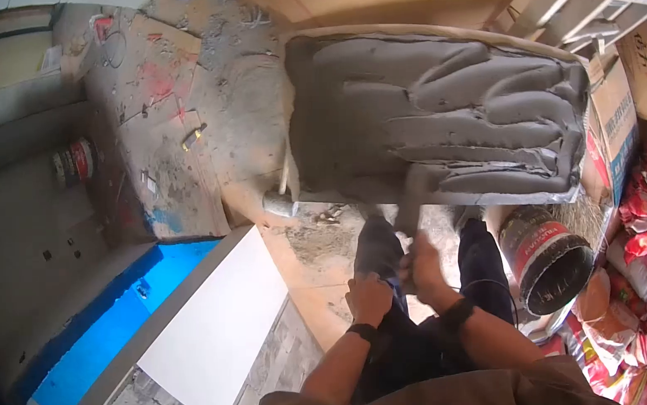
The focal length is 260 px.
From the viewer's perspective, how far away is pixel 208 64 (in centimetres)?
83.4

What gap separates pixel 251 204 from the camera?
3.398 ft

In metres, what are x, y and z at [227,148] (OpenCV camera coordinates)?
(-0.387, -0.213, 0.969)

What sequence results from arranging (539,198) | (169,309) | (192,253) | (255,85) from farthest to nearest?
(192,253)
(255,85)
(169,309)
(539,198)

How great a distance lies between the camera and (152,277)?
1379 mm

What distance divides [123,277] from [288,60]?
1248 millimetres

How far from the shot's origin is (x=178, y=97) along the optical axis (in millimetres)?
909

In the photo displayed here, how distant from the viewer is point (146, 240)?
4.264 ft

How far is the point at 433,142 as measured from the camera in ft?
1.583

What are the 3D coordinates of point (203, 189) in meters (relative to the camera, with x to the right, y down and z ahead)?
(-0.538, -0.052, 1.061)

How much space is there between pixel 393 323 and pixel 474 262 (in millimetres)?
339

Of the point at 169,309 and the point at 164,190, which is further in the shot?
the point at 164,190

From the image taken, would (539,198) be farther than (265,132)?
No

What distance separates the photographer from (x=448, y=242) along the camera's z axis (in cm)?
92.3

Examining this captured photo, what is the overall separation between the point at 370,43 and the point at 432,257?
422mm

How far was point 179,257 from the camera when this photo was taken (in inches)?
50.35

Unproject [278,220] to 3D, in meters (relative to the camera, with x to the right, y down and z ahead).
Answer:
(-0.185, 0.076, 1.050)

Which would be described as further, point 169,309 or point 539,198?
point 169,309

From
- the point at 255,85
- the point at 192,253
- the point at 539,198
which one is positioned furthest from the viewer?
the point at 192,253

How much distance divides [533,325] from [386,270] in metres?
0.961

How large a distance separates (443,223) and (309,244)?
0.543 meters

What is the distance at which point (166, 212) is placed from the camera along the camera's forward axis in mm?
1178

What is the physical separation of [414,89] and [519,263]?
674 mm
